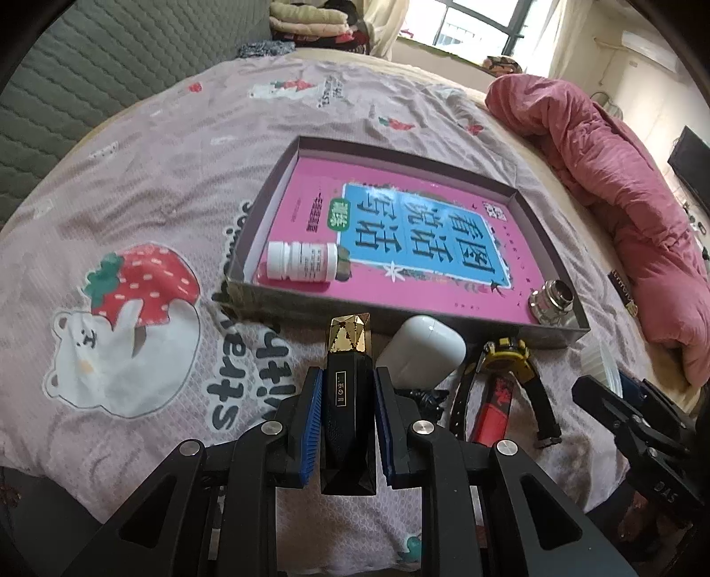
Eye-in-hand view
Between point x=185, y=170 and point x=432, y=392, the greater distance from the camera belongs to point x=185, y=170.
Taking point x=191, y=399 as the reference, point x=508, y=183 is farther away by 27.4cm.
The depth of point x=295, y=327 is 17.7cm.
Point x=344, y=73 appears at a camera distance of 58.0cm.
